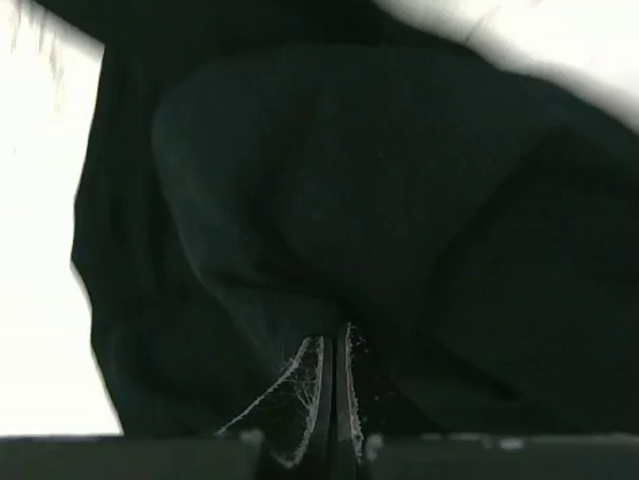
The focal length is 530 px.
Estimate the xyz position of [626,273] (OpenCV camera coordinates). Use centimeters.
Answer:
(13.7, 1.5, 22.7)

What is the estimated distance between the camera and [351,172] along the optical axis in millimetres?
225

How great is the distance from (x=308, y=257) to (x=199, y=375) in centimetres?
9.6

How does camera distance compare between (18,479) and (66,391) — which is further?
(66,391)

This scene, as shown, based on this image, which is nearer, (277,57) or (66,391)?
(277,57)

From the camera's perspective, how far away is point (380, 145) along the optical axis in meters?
0.23

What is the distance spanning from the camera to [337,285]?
0.694 feet

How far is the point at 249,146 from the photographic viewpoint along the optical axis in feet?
0.73

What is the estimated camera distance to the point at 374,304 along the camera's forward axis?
8.50 inches

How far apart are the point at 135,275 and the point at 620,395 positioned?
0.24 m

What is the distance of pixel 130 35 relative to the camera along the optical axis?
284 millimetres

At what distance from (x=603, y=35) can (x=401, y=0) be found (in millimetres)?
101

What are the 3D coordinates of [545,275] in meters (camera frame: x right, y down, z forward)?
(0.102, 0.016, 0.233)

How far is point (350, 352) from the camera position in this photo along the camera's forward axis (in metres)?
0.12

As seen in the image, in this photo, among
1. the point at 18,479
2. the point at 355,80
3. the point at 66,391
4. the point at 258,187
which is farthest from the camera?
the point at 66,391

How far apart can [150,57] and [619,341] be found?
0.27m

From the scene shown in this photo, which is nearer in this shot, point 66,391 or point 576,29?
point 576,29

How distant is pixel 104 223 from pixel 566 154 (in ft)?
0.76

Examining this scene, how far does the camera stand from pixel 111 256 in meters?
0.28

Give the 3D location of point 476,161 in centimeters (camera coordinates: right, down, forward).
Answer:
(6.8, -3.4, 22.6)

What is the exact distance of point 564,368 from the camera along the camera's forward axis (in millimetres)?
225

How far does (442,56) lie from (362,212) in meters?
0.08

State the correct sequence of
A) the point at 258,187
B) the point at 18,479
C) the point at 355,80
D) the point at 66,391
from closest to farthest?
the point at 18,479 < the point at 258,187 < the point at 355,80 < the point at 66,391
